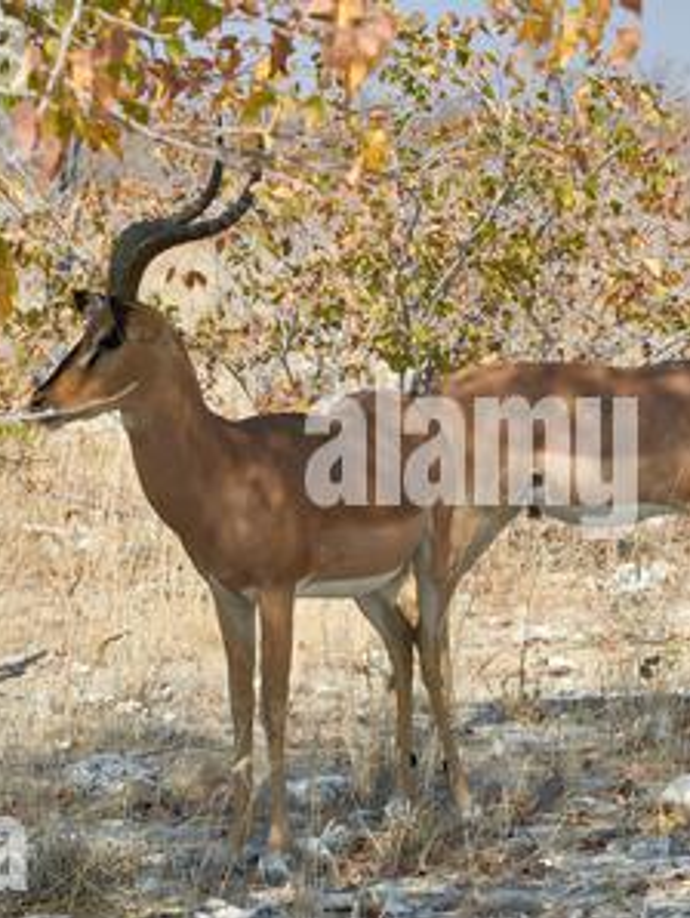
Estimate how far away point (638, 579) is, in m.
9.836
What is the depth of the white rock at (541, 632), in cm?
904.7
